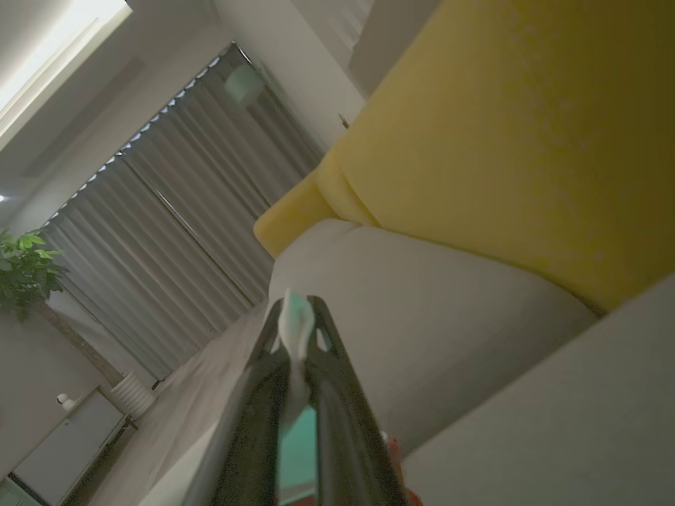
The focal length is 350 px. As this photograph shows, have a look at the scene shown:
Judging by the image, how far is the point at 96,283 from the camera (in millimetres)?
3442

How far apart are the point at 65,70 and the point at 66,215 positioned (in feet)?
5.209

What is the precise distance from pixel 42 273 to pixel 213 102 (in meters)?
2.191

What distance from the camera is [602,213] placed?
380mm

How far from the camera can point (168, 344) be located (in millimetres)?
3608

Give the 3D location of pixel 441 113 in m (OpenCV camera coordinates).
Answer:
(0.133, -0.180, 0.482)

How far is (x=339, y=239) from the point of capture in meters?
1.447

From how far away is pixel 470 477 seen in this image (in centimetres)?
25.2

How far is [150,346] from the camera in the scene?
11.786ft

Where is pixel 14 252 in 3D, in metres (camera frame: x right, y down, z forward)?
(-2.701, -0.019, 2.570)

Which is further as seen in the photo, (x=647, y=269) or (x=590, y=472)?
(x=647, y=269)

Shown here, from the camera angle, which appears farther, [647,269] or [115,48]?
[115,48]

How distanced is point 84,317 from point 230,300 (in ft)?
5.189

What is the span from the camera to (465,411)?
1.342 feet

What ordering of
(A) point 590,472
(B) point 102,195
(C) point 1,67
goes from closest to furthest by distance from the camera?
(A) point 590,472
(C) point 1,67
(B) point 102,195

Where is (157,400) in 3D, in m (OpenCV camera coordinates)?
(-1.648, 1.355, 2.920)

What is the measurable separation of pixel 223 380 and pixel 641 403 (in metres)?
2.269

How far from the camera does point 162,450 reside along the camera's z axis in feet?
5.920

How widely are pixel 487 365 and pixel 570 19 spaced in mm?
349

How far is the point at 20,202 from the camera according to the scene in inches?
126.79

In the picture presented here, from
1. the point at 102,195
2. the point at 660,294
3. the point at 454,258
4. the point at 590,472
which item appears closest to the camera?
the point at 590,472

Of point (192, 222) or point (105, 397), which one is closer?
point (105, 397)

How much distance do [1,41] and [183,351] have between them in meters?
2.991
